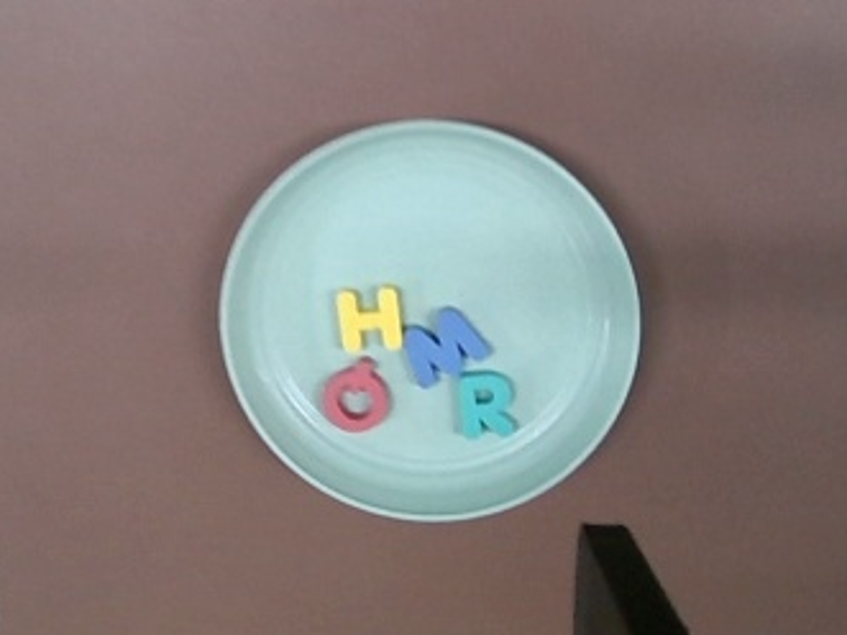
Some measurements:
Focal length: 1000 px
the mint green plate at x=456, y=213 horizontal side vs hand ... right
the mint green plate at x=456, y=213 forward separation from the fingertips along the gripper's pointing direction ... 0.323 meters
